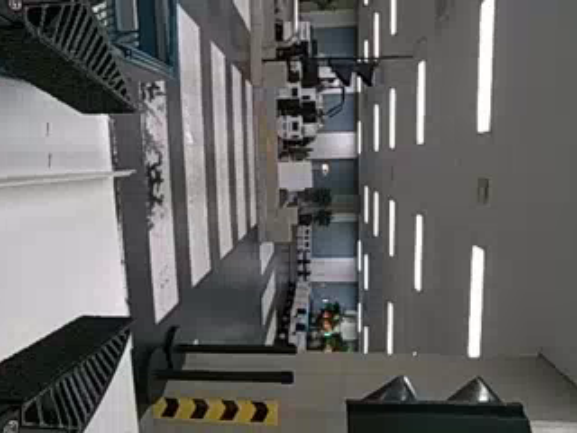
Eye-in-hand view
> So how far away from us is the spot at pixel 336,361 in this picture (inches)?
116.5 inches
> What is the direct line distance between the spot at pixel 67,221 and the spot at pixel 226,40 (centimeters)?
446.2 centimeters
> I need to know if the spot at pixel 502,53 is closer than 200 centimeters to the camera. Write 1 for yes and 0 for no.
0
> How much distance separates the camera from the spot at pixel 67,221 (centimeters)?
48.1 centimeters
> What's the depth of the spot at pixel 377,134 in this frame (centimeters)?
1020.7 centimeters
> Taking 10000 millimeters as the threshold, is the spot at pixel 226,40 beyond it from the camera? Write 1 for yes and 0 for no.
0
